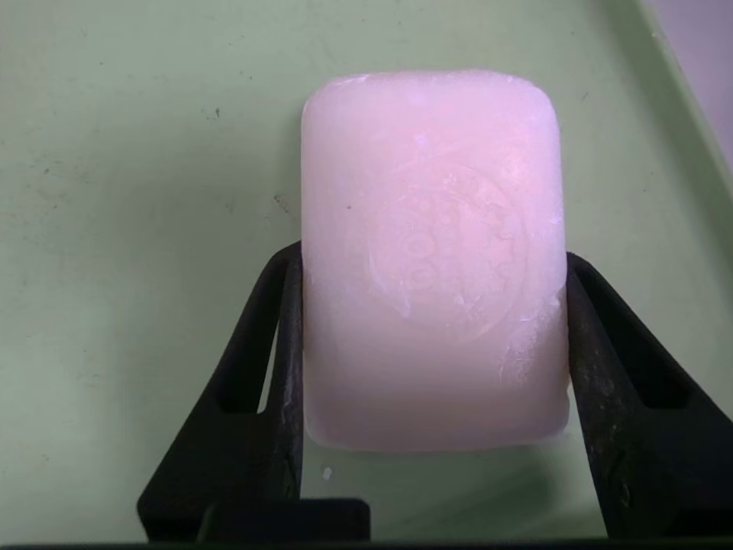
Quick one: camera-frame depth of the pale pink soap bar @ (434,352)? Roughly 111 mm from the viewpoint.
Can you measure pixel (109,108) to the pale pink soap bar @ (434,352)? About 118 mm.
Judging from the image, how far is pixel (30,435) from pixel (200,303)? My estimate is 60 mm.
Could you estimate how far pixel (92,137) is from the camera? It's 148 mm away.
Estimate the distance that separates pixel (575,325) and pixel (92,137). Close to 143 mm.
